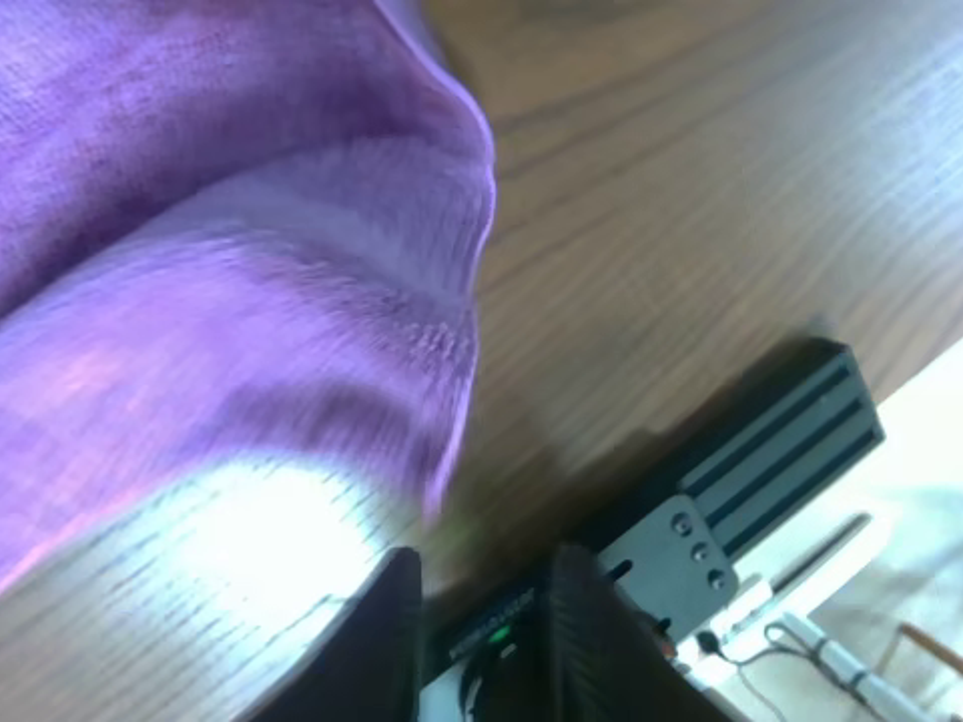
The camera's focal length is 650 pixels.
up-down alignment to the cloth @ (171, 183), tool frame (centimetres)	up: 3.5
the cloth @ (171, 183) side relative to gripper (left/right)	left
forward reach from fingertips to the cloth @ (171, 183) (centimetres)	14.5
